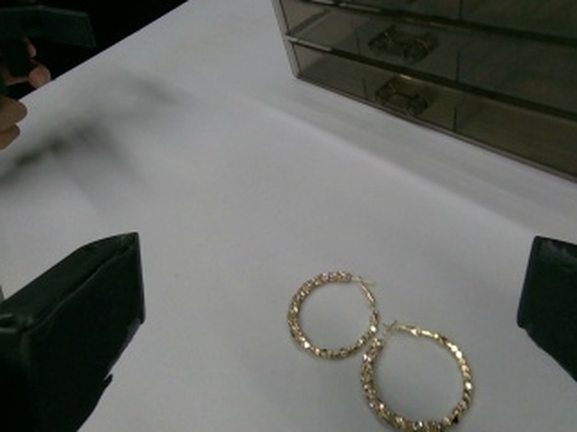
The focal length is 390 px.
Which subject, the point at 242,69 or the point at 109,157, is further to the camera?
the point at 242,69

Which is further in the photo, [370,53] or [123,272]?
[370,53]

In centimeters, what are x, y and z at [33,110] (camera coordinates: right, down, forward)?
(-30.8, -12.8, 47.1)

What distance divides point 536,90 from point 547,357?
11.9 centimetres

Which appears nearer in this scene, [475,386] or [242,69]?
[475,386]

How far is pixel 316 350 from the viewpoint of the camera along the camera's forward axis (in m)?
0.18

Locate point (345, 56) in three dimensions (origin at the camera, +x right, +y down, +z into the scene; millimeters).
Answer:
(39, -111, 271)

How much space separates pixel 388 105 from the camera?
0.873 ft

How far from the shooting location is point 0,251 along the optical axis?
0.30 m

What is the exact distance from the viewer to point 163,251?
25.3 cm

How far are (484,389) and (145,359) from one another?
16.1 cm

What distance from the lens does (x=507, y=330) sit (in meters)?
0.16

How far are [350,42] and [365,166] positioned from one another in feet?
0.28

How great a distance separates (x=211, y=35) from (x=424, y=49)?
316 millimetres

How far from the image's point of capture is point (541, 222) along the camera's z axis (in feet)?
0.61

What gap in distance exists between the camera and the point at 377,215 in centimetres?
21.9

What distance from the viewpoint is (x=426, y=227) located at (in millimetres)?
204

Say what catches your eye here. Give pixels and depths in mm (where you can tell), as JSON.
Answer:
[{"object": "hoops", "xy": [377, 346]}, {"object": "box", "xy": [485, 72], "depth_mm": 196}]
